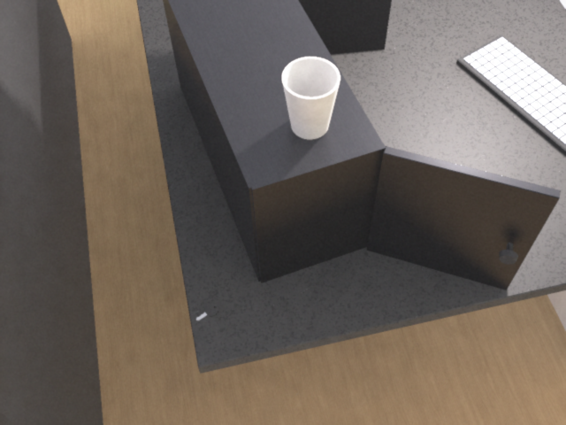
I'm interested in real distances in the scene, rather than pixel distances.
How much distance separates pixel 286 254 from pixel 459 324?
901 mm

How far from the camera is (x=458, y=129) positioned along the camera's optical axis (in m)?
1.319

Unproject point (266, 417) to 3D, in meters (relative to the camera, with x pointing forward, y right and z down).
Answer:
(1.689, -0.041, 0.517)

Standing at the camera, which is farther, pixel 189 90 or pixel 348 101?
pixel 189 90

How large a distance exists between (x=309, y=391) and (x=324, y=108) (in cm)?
102.2

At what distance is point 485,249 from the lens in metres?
1.046

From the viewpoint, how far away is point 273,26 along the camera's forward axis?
3.576ft

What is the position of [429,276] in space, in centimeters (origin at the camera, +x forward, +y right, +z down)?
(114.2, 25.0, 10.9)

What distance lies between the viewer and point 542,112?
4.326 ft

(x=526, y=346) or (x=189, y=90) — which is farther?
(x=526, y=346)

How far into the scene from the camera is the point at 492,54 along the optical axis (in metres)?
1.409

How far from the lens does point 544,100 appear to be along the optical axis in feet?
4.380

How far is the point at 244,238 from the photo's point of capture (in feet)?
3.749

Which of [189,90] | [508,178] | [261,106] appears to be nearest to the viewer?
[508,178]

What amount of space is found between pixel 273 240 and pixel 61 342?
2.150ft

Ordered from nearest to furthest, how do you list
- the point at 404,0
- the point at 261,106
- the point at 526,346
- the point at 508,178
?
the point at 508,178 < the point at 261,106 < the point at 404,0 < the point at 526,346

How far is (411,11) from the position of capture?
151.1cm

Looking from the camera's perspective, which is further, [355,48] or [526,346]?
[526,346]

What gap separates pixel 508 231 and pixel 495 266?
10.5 centimetres

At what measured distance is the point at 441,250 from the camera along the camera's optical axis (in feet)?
3.575

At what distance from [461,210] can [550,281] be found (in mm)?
268

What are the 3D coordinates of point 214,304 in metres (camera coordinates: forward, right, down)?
(1.116, -0.114, 0.153)

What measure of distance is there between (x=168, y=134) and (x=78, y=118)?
104.8cm
